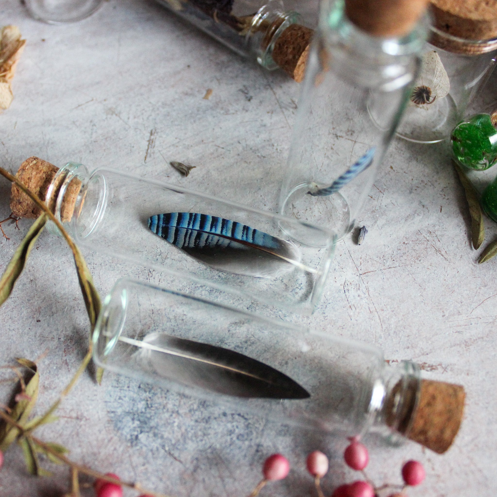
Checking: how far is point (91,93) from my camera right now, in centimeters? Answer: ~22.6 cm
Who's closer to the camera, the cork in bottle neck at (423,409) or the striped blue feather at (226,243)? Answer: The cork in bottle neck
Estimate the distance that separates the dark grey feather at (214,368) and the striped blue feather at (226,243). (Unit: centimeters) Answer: ~3.4 cm
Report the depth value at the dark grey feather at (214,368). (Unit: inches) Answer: ~7.4 in
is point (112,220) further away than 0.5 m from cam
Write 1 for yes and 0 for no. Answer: 0
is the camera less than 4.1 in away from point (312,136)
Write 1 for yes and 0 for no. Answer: 0
